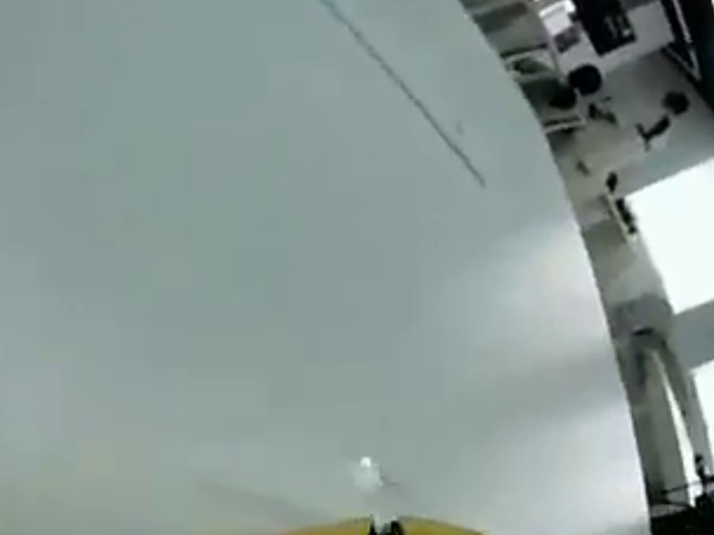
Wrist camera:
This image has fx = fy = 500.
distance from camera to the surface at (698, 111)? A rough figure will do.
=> 16 ft
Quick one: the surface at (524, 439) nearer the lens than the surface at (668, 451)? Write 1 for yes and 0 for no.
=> 1
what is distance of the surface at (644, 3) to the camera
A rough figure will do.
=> 16 ft
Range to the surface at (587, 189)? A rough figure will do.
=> 12 ft
